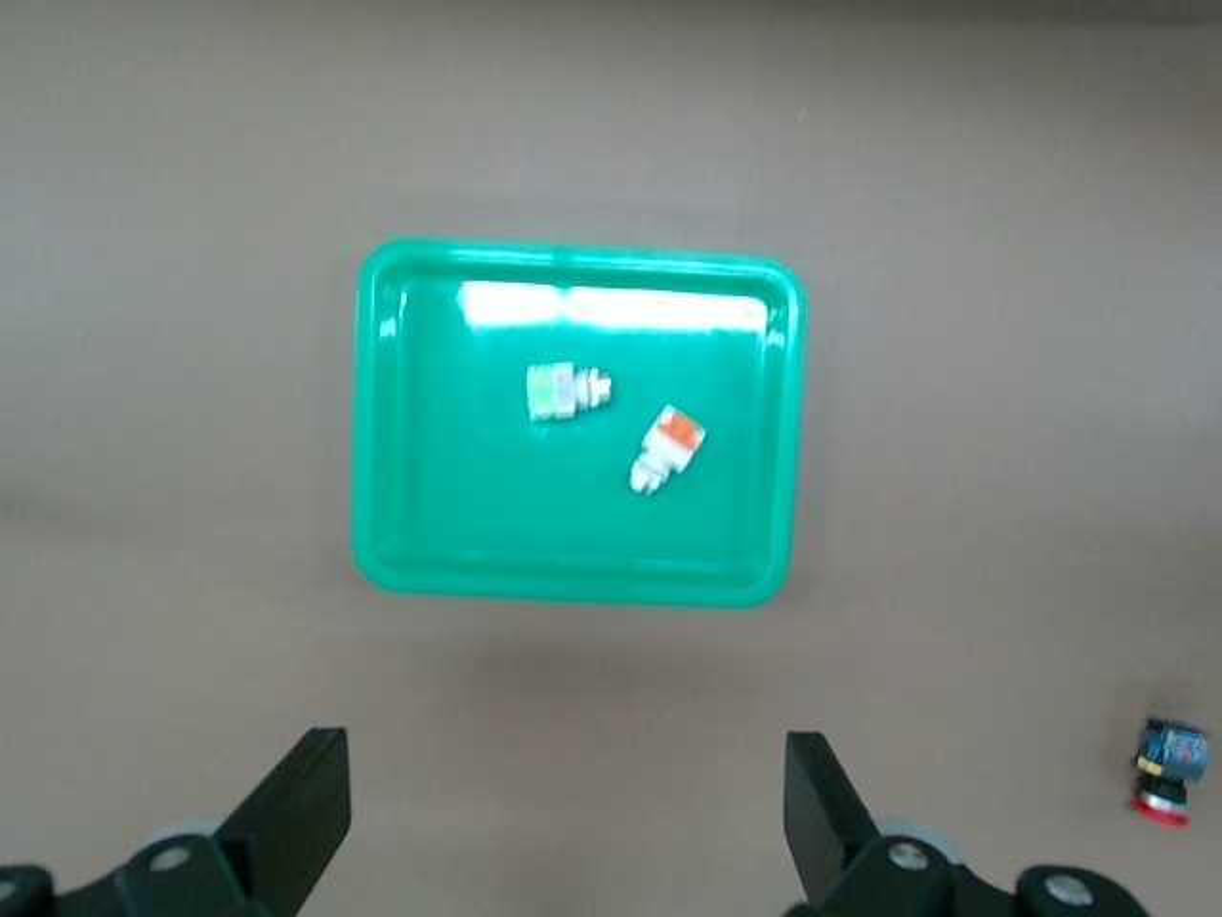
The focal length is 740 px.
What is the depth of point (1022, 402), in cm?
58.1
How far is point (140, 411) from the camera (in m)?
0.577
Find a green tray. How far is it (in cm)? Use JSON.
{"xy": [482, 497], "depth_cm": 58.5}
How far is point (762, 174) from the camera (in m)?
0.564
